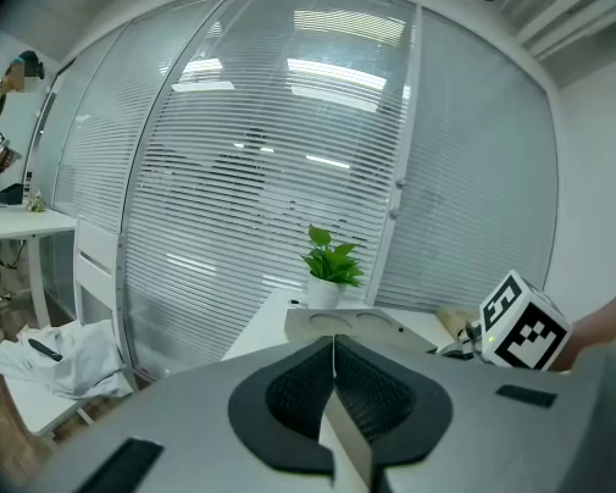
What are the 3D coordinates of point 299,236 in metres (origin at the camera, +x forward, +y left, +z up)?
(0.597, 0.028, 0.034)

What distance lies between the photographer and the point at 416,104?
0.54 m

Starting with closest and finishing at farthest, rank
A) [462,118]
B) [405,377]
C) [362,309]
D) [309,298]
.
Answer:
1. [405,377]
2. [362,309]
3. [309,298]
4. [462,118]

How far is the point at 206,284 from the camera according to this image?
0.63 metres

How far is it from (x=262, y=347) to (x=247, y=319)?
386mm

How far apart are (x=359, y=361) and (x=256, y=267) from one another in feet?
1.88

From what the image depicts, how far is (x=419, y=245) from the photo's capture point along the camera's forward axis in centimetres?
57.9

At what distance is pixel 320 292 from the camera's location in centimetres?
43.6

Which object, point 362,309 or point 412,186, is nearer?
point 362,309

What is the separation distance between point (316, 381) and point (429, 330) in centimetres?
53.0

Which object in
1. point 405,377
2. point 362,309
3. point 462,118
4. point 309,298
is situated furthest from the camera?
point 462,118

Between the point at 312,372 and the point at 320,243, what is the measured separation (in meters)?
0.36

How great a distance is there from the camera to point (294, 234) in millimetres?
598

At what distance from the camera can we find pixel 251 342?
0.29 meters

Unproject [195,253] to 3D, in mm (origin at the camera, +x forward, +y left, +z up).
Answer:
(624, 404, -22)

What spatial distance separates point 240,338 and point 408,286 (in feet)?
1.85

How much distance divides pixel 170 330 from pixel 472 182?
1382 millimetres

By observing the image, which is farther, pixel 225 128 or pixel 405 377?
pixel 225 128

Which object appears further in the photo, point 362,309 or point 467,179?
point 467,179

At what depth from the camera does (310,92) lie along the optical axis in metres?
0.56

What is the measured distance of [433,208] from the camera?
564mm

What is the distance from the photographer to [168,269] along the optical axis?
635 millimetres

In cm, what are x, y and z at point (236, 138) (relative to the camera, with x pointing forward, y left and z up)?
(58.4, 25.8, 37.3)
